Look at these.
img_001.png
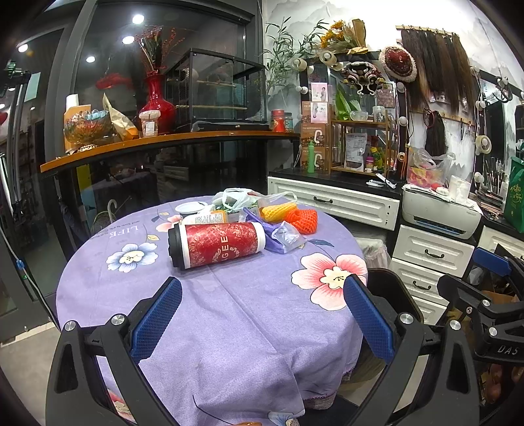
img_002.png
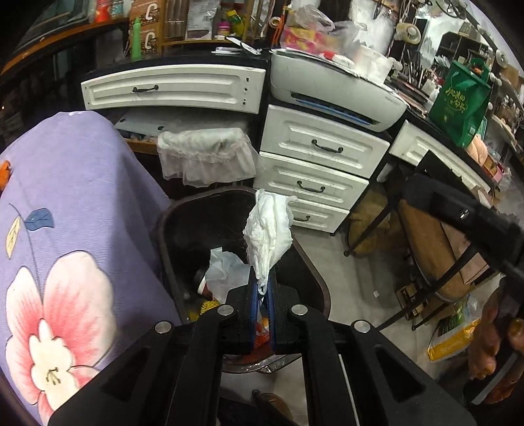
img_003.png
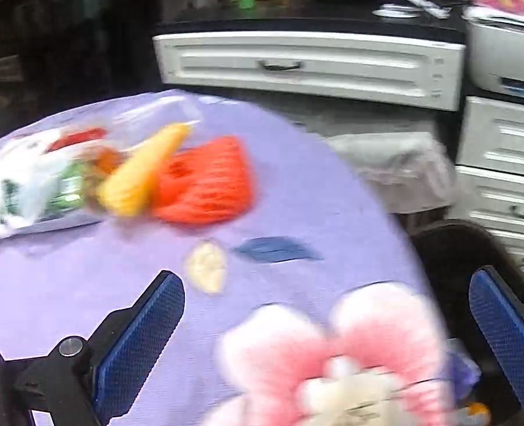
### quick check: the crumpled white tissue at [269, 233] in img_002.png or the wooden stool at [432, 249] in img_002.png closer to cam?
the crumpled white tissue

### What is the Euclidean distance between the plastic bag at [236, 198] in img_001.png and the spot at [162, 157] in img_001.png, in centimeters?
255.6 cm

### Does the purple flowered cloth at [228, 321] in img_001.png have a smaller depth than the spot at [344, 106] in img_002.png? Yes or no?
yes

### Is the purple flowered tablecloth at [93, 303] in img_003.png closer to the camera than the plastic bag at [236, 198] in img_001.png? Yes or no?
yes

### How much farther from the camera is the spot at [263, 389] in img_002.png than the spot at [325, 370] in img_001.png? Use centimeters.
34.2 cm

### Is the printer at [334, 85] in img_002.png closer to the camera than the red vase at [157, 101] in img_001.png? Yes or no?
yes

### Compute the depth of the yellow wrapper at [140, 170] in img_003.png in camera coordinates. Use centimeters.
26.4 cm

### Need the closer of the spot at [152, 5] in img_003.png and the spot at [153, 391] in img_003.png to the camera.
the spot at [153, 391] in img_003.png

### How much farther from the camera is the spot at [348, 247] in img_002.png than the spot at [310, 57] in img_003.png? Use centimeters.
23.7 cm

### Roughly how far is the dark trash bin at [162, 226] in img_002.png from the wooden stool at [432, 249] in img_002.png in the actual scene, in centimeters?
77.0 cm

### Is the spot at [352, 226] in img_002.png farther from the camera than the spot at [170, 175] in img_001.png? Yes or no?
no

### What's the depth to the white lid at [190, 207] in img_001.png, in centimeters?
53.5 cm

